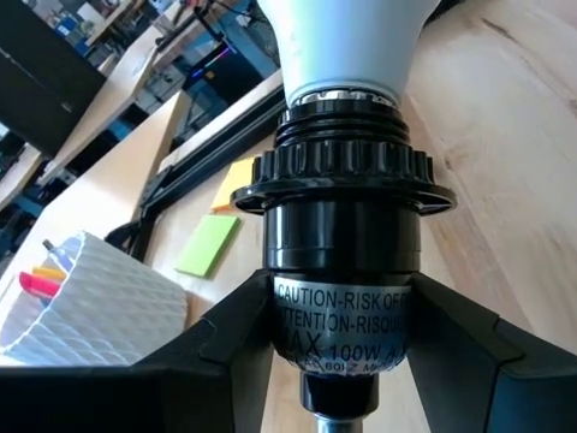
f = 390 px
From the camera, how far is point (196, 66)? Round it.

2.3 meters.

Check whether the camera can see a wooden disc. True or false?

False.

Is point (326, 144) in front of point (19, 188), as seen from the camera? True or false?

True.

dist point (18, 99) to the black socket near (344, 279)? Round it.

2.7 meters.

